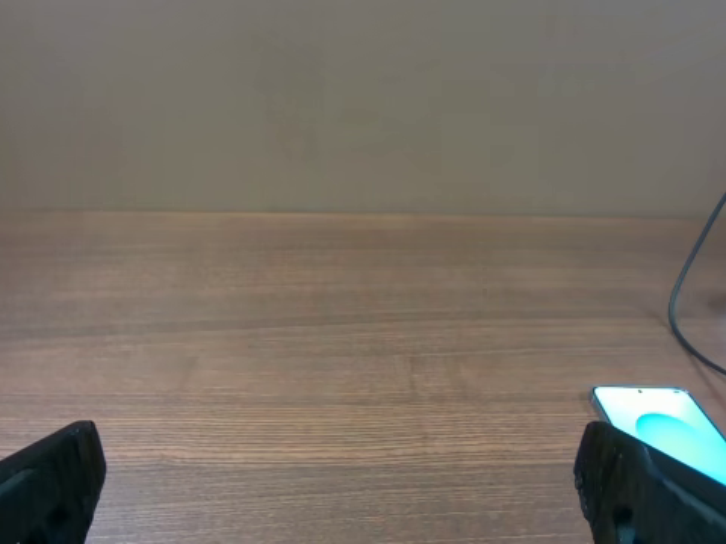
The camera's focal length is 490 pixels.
The sideways correction needed to align the end effector with the phone is 212 millimetres right.
Only counting the approach direction, the phone is forward of the fingertip plane by 186 millimetres.
